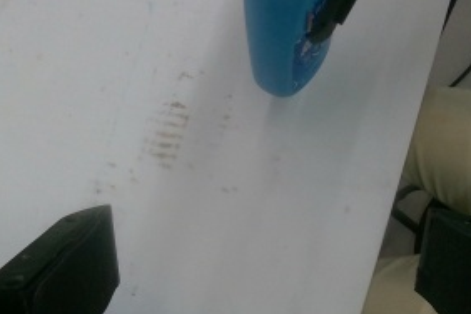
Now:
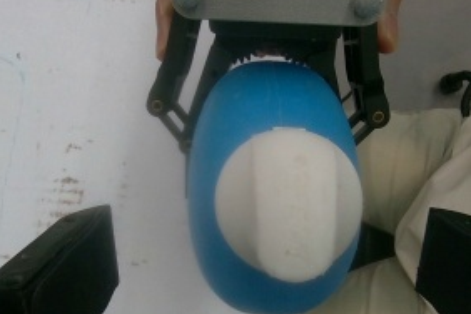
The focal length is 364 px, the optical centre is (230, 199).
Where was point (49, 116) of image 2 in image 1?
[168, 45]
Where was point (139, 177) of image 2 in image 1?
[241, 111]
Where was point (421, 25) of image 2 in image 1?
out of view
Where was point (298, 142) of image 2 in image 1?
moved
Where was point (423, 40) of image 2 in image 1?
out of view
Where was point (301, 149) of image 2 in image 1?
moved
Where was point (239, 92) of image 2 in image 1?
moved
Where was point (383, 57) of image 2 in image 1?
out of view
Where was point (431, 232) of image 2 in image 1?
on the gripper
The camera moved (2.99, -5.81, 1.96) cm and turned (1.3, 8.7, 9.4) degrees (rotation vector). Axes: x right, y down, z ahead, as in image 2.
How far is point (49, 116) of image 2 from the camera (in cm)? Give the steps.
Same point in image 1: (168, 45)
Lens distortion: small
Without the rotation = (168, 45) rotated by (-1.3, -8.7, -9.4) degrees = (85, 65)
Shift in y = 65 − 116 = -51 px
Pixels from centre = 65 − 199 = -134 px
Depth = (focal length × move down − pixels from centre × move ahead) ÷ shift = (364 × (-5.81) − (-134) × 1.96) ÷ (-51) = (-2114.84 − (-262.64)) ÷ (-51) = -1852.2 ÷ (-51) = 36.3 cm
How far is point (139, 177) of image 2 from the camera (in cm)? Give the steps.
Same point in image 1: (241, 111)
Lens distortion: small
Without the rotation = (241, 111) rotated by (-1.3, -8.7, -9.4) degrees = (172, 123)
Shift in y = 123 − 177 = -54 px
Pixels from centre = 123 − 199 = -76 px
Depth = (focal length × move down − pixels from centre × move ahead) ÷ shift = (364 × (-5.81) − (-76) × 1.96) ÷ (-54) = (-2114.84 − (-148.96)) ÷ (-54) = -1965.88 ÷ (-54) = 36.4 cm
